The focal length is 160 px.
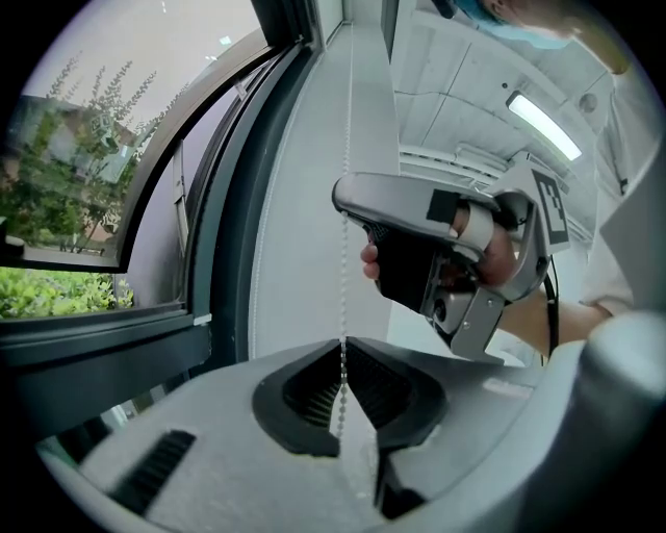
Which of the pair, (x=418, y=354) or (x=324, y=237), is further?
(x=324, y=237)

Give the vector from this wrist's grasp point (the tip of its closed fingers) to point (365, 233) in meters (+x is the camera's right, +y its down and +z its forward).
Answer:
(0.036, -0.100, 0.117)

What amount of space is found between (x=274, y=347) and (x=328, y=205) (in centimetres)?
24.5

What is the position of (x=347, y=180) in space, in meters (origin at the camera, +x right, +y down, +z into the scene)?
(0.007, -0.054, 0.093)

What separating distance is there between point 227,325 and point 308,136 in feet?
1.18

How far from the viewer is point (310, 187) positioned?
0.788ft

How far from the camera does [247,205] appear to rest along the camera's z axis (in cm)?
21.2

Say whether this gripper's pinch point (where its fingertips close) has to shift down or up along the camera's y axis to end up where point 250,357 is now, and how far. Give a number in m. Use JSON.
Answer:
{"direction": "down", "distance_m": 0.106}

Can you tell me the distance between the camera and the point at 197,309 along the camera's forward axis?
0.17 meters

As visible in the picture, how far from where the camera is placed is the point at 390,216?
0.270 ft

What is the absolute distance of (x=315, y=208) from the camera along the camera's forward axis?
0.778ft

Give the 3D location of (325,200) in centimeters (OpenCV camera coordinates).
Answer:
(-1.7, -10.3, 23.7)

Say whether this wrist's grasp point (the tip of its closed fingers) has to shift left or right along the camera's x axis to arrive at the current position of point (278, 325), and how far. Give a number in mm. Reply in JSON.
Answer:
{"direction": "left", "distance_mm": 99}

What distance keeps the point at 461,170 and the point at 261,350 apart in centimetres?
229.0

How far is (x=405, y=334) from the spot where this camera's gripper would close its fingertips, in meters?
1.69

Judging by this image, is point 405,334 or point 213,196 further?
point 405,334

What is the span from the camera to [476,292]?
79mm

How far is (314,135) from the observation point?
246 millimetres

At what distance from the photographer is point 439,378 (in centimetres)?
4.8

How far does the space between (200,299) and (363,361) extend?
0.724 feet

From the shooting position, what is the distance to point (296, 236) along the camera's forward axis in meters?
0.24

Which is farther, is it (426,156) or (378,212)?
(426,156)

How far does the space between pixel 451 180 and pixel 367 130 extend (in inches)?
85.27

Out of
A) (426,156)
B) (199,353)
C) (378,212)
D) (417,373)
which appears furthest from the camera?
(426,156)

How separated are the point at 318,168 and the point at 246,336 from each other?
305mm

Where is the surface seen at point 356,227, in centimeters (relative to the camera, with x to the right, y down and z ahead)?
(3.1, -5.7, 22.9)

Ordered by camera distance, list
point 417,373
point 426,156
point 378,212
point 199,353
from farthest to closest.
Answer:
point 426,156 → point 199,353 → point 378,212 → point 417,373
